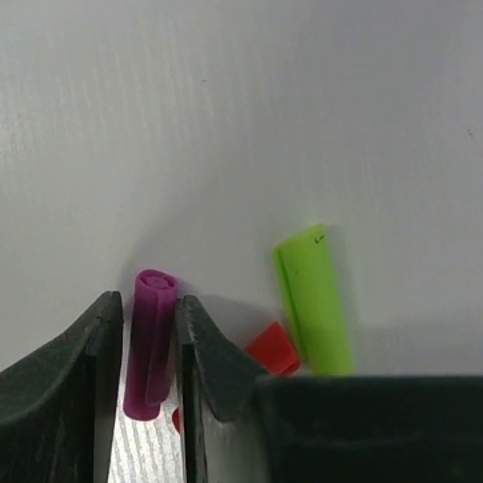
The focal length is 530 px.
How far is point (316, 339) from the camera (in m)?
0.139
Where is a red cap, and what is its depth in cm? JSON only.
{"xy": [272, 348], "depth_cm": 14.2}
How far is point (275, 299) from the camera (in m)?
0.146
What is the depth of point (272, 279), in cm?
14.6
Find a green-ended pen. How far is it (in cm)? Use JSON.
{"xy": [302, 258], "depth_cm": 13.6}
